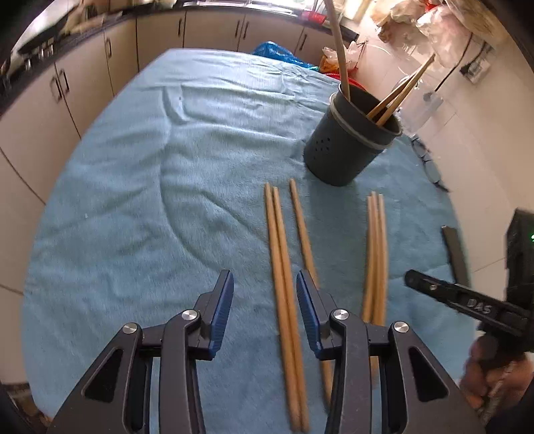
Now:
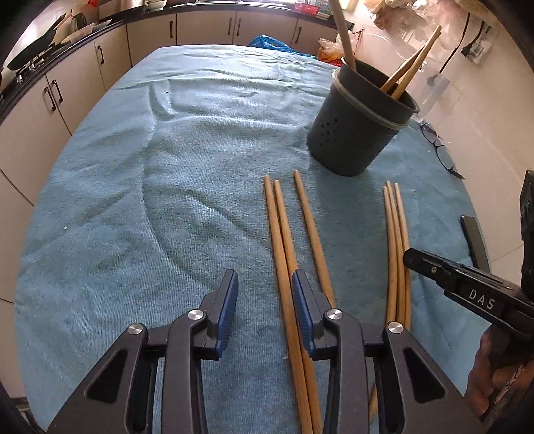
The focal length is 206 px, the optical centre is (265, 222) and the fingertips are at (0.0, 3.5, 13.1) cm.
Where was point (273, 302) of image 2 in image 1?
[268, 287]
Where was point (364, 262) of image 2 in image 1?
[346, 260]
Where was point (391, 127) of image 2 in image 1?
[375, 147]
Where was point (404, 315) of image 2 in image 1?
[379, 307]
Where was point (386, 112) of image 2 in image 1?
[371, 135]
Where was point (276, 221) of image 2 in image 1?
[274, 221]
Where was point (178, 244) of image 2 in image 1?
[192, 235]
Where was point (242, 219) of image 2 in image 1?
[246, 218]
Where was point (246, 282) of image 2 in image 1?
[247, 269]
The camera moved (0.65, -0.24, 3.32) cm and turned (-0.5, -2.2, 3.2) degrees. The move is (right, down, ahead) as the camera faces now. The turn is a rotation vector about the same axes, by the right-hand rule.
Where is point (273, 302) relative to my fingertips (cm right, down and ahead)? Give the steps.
Same point in image 1: (268, 287)
Lens distortion: too large to triangulate
Depth ≈ 13.1 cm
Right of the camera ≈ 0.5 cm
Down from the camera ≈ 5.4 cm
From the fingertips = (right, down, depth) - fingertips = (0.5, 5.4, 13.1) - (0.0, 3.5, 13.1) = (0.5, 1.9, 0.0) cm
Is that point where the fingertips would close? no
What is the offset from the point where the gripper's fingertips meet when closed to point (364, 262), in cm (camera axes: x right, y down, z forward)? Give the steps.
Same point in image 1: (346, 260)
Lens distortion: too large to triangulate
Depth ≈ 15.7 cm
Right of the camera ≈ 8.4 cm
Down from the camera ≈ 3.4 cm
From the fingertips = (right, down, depth) - fingertips = (8.4, 3.4, 15.7) - (0.0, 3.5, 13.1) = (8.4, -0.1, 2.6) cm
Is that point where the fingertips would close? no
